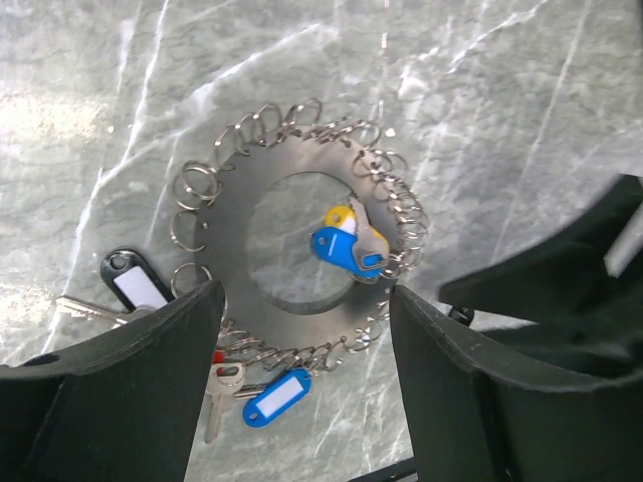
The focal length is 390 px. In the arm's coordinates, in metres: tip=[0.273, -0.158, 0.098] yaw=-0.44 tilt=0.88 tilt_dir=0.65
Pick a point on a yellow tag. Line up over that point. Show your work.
Yellow tag: pixel (343, 218)
Going straight down, the gripper lands at: (236, 256)
Gap right in the image ≈ 0.066 m
Gap up in the image ≈ 0.020 m
Image right, in the arm's axes = (cos(yaw), sin(yaw)) = (cos(-0.44), sin(-0.44)) = (0.905, -0.426)
Image up, in the arm's axes = (-sin(yaw), cos(yaw)) = (0.426, 0.905)
Move = gap right * image right + gap up * image up = 0.066 * (0.905, -0.426) + 0.020 * (0.426, 0.905) = (0.068, -0.010) m
Target = tip + move = (0.273, -0.158) + (0.068, -0.010) = (0.341, -0.168) m
Distance to move = sqrt(0.068^2 + (-0.010)^2) = 0.069 m
Lined up before moving (within 0.02 m)? 0.069 >= 0.02, so no
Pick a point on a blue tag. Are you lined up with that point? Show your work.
Blue tag: pixel (293, 386)
Going straight down, the gripper lands at: (236, 256)
Gap right in the image ≈ 0.036 m
Gap up in the image ≈ -0.087 m
Image right, in the arm's axes = (cos(yaw), sin(yaw)) = (cos(-0.44), sin(-0.44)) = (0.905, -0.426)
Image up, in the arm's axes = (-sin(yaw), cos(yaw)) = (0.426, 0.905)
Move = gap right * image right + gap up * image up = 0.036 * (0.905, -0.426) + (-0.087) * (0.426, 0.905) = (-0.004, -0.094) m
Target = tip + move = (0.273, -0.158) + (-0.004, -0.094) = (0.269, -0.252) m
Distance to move = sqrt((-0.004)^2 + (-0.094)^2) = 0.094 m
Lined up (within 0.02 m)? 0.094 >= 0.02, so no
